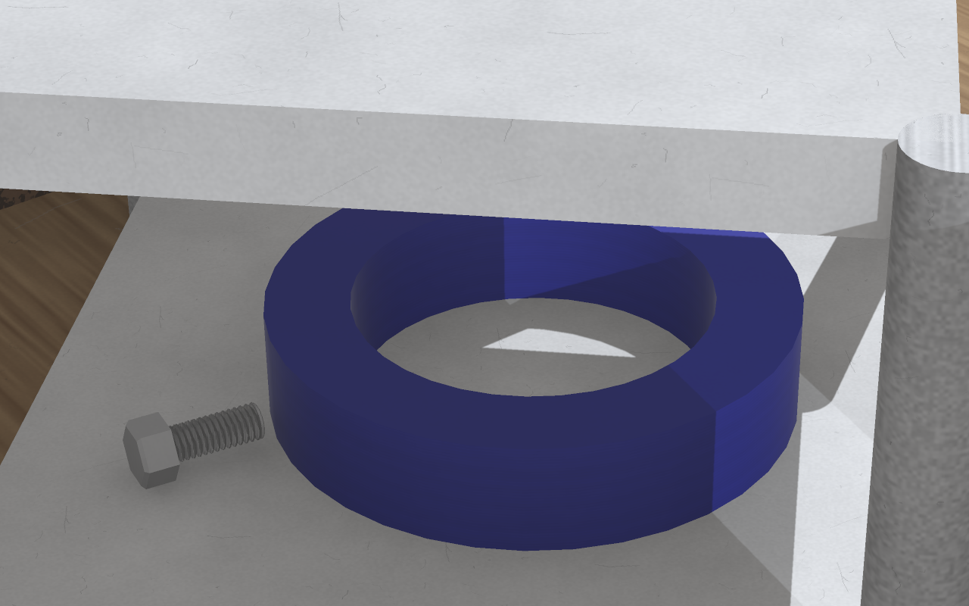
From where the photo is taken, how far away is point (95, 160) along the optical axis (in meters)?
0.341

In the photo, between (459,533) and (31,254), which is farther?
(31,254)

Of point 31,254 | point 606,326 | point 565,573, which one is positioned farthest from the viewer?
point 31,254

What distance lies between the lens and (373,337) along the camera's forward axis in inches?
21.90

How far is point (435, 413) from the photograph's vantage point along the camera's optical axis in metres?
0.495

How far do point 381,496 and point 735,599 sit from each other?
0.236 ft

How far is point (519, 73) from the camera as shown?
1.115 ft

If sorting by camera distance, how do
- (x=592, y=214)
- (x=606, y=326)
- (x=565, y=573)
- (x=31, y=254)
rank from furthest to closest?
1. (x=31, y=254)
2. (x=606, y=326)
3. (x=565, y=573)
4. (x=592, y=214)

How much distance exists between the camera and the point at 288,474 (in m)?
0.520

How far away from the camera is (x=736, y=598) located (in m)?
0.484

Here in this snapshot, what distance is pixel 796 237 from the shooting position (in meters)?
0.598

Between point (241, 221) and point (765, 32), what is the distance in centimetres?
27.7

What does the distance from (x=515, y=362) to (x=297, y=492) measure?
0.065m

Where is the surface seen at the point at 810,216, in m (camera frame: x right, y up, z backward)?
(0.042, 0.011, -0.330)

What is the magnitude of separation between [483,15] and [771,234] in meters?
0.255

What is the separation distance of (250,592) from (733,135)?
194mm

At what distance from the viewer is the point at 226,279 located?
58.6 cm

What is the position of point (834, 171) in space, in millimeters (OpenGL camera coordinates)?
(45, 17, -326)

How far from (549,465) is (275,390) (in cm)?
6.7

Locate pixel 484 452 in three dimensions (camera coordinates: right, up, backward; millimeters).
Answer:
(0, -28, -486)

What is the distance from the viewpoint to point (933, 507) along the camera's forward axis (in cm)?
34.2

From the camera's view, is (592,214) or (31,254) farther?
(31,254)
